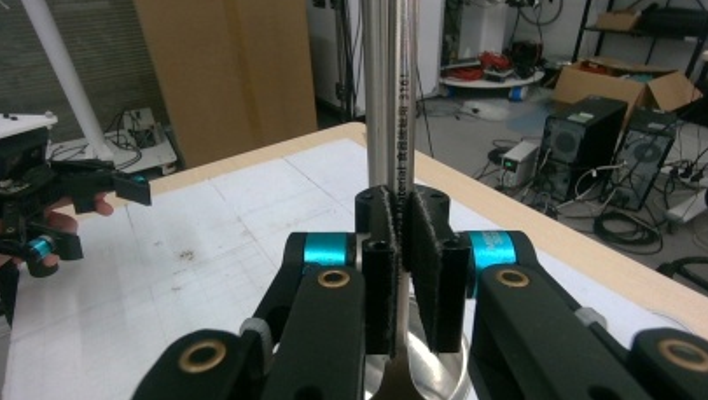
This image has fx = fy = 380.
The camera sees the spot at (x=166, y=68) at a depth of 180 cm.
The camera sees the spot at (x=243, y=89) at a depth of 200 cm.
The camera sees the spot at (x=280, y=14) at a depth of 193 cm.
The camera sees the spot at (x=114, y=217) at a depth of 54 cm.
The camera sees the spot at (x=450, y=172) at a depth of 59 cm.
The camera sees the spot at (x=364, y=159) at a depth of 65 cm.
